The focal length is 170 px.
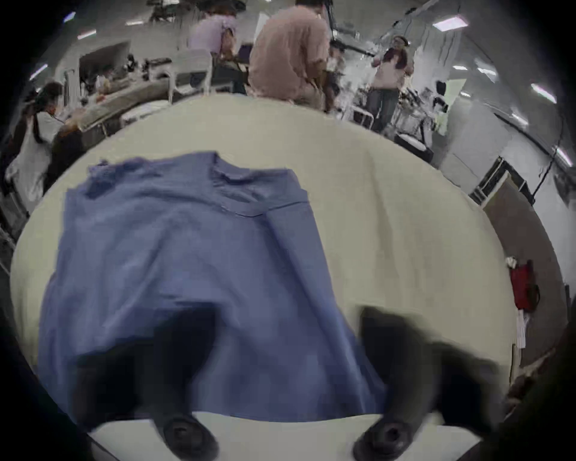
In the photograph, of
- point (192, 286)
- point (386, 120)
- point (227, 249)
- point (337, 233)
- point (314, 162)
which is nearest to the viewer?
point (192, 286)

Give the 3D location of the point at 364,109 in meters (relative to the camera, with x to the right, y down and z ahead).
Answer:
(0.769, -1.242, 1.342)

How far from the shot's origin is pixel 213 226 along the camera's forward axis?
17.8cm

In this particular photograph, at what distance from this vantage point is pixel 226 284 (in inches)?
5.62

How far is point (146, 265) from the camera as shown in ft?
0.427

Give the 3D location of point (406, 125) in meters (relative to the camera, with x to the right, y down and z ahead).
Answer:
(2.300, -2.048, 2.390)

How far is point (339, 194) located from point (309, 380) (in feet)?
0.807

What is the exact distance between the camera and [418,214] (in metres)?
0.295

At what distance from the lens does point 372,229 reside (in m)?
0.228

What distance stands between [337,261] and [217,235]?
13.5 cm

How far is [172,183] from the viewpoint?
0.202 m

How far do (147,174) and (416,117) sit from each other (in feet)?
12.042

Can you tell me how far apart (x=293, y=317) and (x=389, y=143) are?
0.804 metres

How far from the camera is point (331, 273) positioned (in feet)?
0.564

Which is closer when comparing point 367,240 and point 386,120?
point 367,240

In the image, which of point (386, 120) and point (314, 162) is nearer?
point (314, 162)

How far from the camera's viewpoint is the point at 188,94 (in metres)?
0.859

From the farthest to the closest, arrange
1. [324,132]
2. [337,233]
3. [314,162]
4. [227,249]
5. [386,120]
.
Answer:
[386,120] → [324,132] → [314,162] → [337,233] → [227,249]

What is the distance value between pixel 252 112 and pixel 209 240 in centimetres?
49.3

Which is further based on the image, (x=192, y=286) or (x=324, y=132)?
(x=324, y=132)

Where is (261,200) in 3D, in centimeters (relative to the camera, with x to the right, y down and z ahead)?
(-3.4, -3.8, 21.1)

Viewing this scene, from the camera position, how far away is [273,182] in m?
0.235
